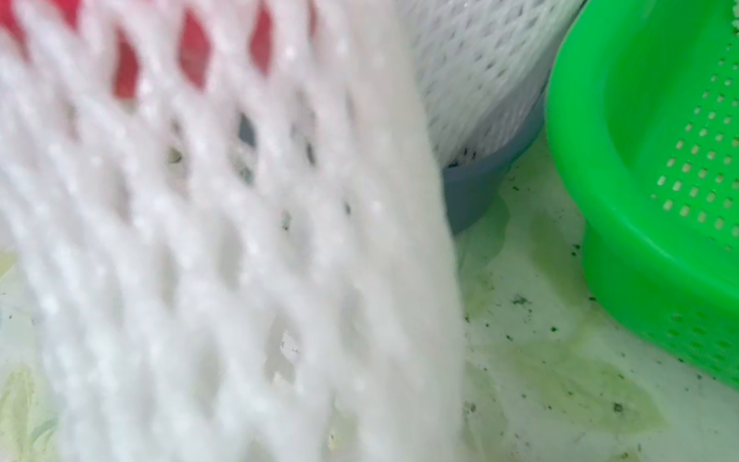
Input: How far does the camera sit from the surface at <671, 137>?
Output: 27.6cm.
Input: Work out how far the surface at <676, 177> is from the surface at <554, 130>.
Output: 13.5cm.
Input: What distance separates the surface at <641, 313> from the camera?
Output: 20.5cm.
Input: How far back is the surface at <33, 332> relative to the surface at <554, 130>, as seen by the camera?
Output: 7.2cm.
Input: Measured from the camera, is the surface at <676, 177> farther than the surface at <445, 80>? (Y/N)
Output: Y.
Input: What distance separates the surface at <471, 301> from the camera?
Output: 23.8cm.
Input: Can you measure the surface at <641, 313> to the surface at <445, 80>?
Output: 10.7cm.
